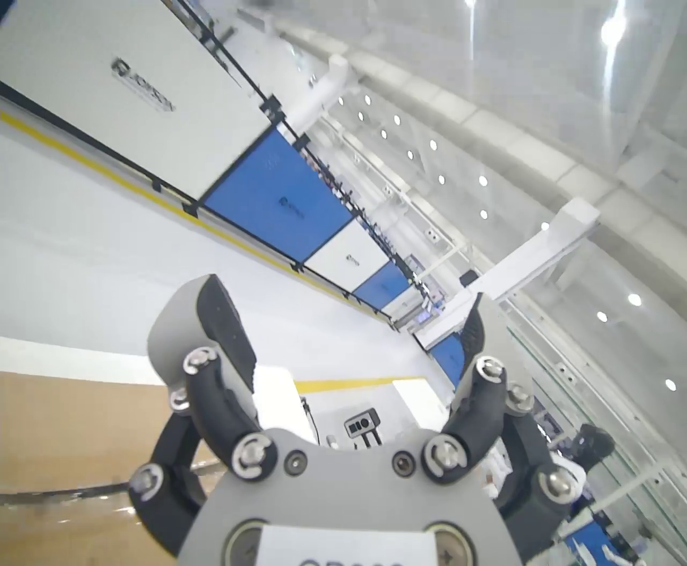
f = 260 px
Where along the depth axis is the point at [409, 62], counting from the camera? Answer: 16.7 feet
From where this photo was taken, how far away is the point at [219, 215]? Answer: 7.8 feet
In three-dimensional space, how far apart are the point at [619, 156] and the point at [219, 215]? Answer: 17.8 feet
